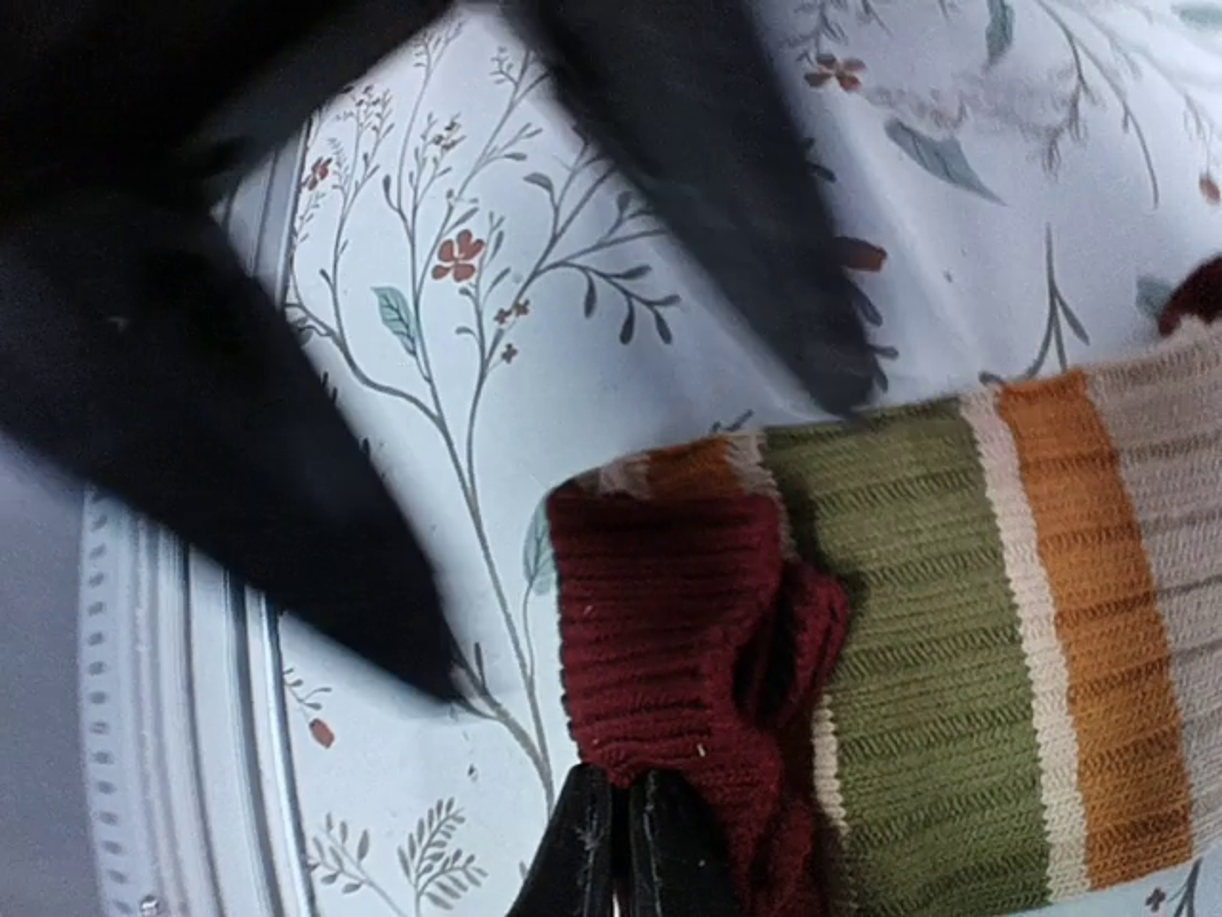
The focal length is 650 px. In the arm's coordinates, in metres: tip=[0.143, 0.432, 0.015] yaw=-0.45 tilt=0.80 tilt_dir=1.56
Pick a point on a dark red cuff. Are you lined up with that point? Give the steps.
Dark red cuff: at (678, 631)
Spot straight below the gripper: (651, 772)
Error right in the picture ≈ 0.013 m
Error up in the picture ≈ 0.025 m
Picture right, in the arm's axes = (cos(yaw), sin(yaw)) = (cos(-0.45), sin(-0.45)) = (0.900, -0.435)
Picture up, in the arm's axes = (-sin(yaw), cos(yaw)) = (0.435, 0.900)
Move = error right × picture right + error up × picture up = 0.013 × (0.900, -0.435) + 0.025 × (0.435, 0.900) = (0.023, 0.017) m
Goal = tip + move = (0.143, 0.432) + (0.023, 0.017) = (0.166, 0.449) m
Distance to move = √(0.023² + 0.017²) = 0.029 m
Lined up (within 0.02 m)? 0.029 ≥ 0.02, so no
